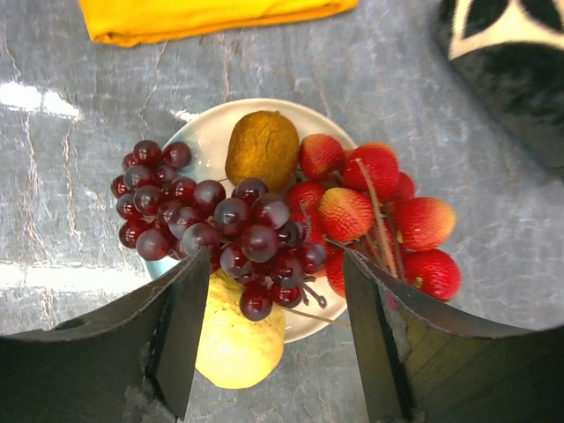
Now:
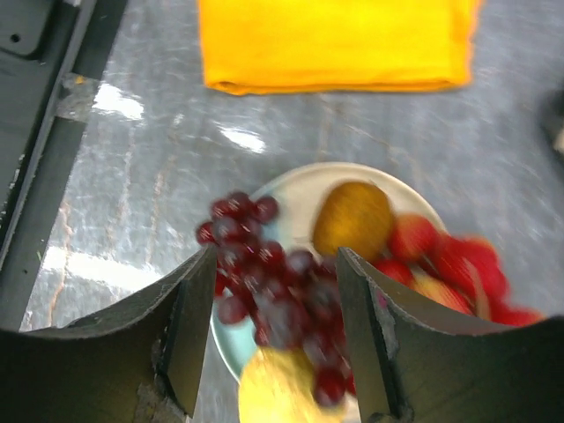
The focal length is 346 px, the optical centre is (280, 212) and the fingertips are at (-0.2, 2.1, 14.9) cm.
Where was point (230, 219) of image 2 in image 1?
[141, 167]
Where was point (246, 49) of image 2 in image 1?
out of view
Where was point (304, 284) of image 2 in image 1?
[213, 209]
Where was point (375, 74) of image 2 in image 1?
[264, 6]
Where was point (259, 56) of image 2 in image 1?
[139, 2]
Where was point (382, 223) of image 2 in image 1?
[289, 146]
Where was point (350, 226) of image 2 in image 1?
[258, 155]
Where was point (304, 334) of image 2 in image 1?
[220, 253]
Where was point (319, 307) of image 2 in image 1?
[227, 225]
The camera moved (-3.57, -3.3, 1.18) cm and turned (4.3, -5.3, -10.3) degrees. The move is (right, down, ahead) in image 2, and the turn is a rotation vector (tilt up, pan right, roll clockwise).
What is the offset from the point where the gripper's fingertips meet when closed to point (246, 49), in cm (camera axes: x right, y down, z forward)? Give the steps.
In image 1: out of view, so can't triangulate
Depth ≈ 26.2 cm
Right of the camera = (x - centre x) * depth / focal length = (246 - 280) * 26.2 / 346 = -2.6 cm
Down from the camera = (y - centre y) * depth / focal length = (49 - 212) * 26.2 / 346 = -12.3 cm
Offset = (right, down, depth) - fingertips = (-2.6, -12.3, 26.2) - (-0.2, 2.1, 14.9) = (-2.4, -14.4, 11.3) cm
Between the fingers? no
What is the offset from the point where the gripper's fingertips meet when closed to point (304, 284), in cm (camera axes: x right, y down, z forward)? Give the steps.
In image 1: (213, 209)
Lens distortion: small
With the camera's turn undone = (213, 209) rotated by (-4.3, 5.3, 10.3) degrees = (245, 226)
Parallax in x = 245 - 304 = -59 px
Pixels from centre = 245 - 280 = -35 px
Depth = (focal length * move right - pixels from centre * move ahead) / parallax = (346 * (-3.57) - (-35) * 1.18) / (-59) = (-1235.22 - (-41.3)) / (-59) = -1193.92 / (-59) = 20.2 cm
Right of the camera = (x - centre x) * depth / focal length = (304 - 280) * 20.2 / 346 = 1.4 cm
Down from the camera = (y - centre y) * depth / focal length = (284 - 212) * 20.2 / 346 = 4.2 cm
Offset = (right, down, depth) - fingertips = (1.4, 4.2, 20.2) - (-0.2, 2.1, 14.9) = (1.6, 2.1, 5.3) cm
Between the fingers? no
